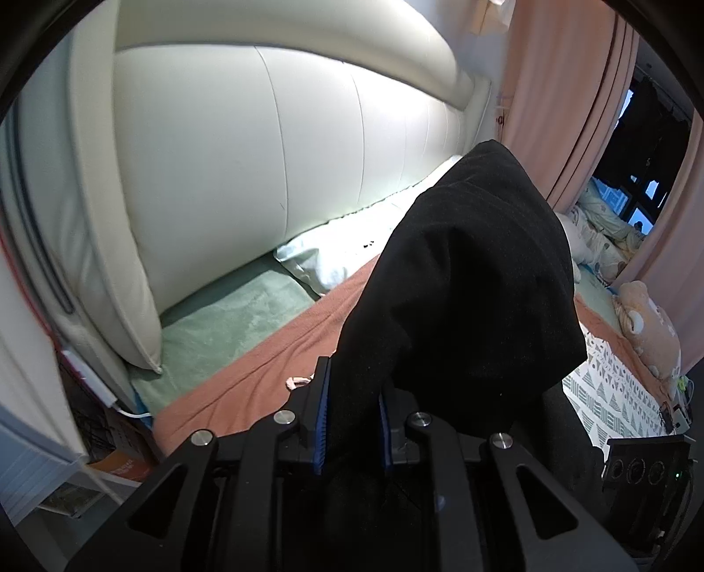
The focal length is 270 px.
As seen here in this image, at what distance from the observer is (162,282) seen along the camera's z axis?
32.1cm

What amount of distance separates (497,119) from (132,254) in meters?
1.687

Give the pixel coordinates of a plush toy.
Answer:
(647, 330)

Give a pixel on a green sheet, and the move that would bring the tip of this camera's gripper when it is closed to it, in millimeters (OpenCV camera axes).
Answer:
[233, 317], offset (-191, -3, 287)

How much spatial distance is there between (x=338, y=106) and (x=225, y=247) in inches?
13.02

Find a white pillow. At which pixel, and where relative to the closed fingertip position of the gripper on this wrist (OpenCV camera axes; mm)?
[326, 251], offset (-44, -121, 365)

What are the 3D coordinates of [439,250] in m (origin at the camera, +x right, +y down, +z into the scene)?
(0.035, -0.019, 0.103)

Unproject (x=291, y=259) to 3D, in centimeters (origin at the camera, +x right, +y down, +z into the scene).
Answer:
(-11.0, -7.2, 49.6)

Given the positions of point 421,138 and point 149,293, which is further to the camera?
point 421,138

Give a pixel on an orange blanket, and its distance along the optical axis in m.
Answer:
(247, 365), 0.323 m

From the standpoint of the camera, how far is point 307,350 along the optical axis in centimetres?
34.7

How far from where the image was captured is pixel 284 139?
0.363 metres

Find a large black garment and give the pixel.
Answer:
(467, 286)

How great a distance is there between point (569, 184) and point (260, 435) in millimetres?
1685

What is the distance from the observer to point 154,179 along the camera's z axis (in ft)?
0.769

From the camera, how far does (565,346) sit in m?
0.099

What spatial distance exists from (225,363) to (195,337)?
6.9 centimetres

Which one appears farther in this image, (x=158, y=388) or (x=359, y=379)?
(x=158, y=388)

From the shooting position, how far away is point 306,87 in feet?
1.109

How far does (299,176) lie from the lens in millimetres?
436

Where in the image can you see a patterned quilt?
(616, 396)

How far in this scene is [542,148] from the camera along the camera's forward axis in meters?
1.037
